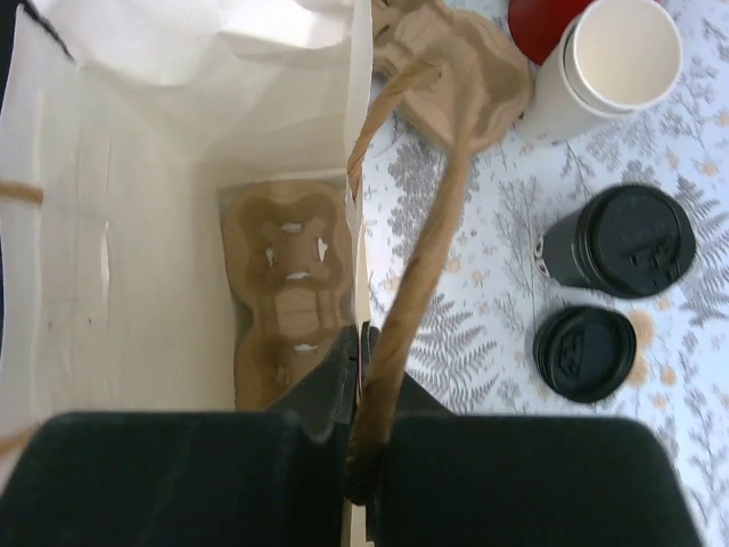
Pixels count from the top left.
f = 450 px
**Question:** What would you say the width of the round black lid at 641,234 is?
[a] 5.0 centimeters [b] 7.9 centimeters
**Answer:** [b] 7.9 centimeters

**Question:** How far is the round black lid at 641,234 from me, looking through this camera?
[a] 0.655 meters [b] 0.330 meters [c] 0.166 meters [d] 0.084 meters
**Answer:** [b] 0.330 meters

